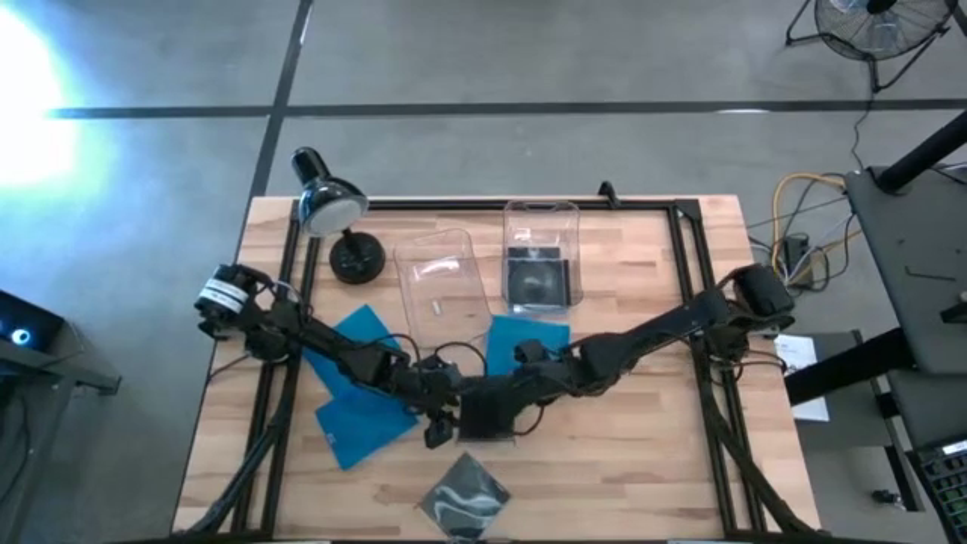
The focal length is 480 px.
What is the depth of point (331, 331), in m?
0.73
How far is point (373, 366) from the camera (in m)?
0.80
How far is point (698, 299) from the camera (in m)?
0.67
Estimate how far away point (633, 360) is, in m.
0.73
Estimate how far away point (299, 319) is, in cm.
69.2
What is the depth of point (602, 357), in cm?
73.1
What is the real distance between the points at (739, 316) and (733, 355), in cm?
29.1
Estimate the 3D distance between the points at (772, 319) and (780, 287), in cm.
4.8
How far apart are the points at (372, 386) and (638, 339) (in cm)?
43.5
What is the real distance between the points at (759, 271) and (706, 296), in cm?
9.0
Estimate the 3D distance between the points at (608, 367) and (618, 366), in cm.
1.6
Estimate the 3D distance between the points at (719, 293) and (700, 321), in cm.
4.6
